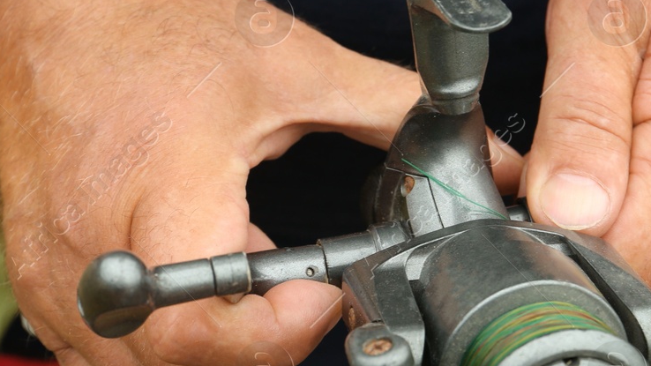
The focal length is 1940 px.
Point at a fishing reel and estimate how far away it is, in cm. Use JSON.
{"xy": [468, 291], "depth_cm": 41.8}
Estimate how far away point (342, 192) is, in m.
0.59
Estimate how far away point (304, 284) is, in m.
0.45
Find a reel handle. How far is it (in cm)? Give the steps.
Position in the image: (208, 277)
Endpoints: (78, 302), (400, 238)
Span in pixels = sqrt((400 - 78)^2 + (302 - 238)^2) = 328 px
Physical span ≈ 7.2 cm
Distance from the camera = focal length * physical span / span in pixels = 1940 * 7.2 / 328 = 42.6 cm
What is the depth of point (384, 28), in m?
0.58
